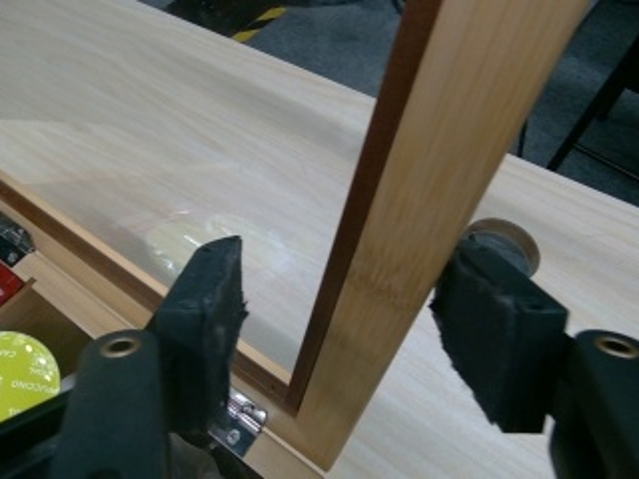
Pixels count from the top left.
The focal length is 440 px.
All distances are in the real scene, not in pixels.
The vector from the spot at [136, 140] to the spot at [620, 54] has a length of 163.8 centimetres.
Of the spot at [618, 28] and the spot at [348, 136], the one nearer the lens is the spot at [348, 136].
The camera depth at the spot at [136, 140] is 33.5 centimetres.
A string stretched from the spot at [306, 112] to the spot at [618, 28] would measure 164.8 centimetres.
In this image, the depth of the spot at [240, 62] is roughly 38.9 centimetres.
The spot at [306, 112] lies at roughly 35.5 centimetres from the camera.
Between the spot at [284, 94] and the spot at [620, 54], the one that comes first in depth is the spot at [284, 94].
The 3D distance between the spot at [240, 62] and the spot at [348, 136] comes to 13.2 centimetres.
